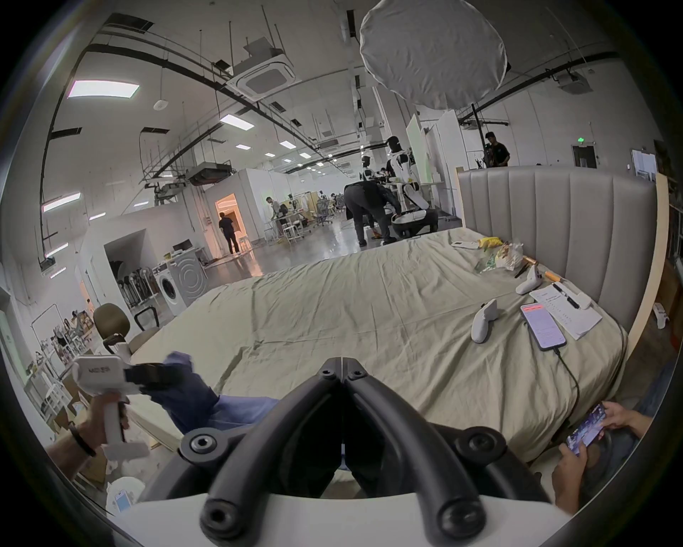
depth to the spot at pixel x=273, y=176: 7.241 m
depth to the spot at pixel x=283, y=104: 5.602 m
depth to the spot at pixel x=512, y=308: 0.407 m
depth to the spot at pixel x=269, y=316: 0.750 m
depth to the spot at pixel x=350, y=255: 1.202 m
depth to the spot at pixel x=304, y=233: 6.158 m
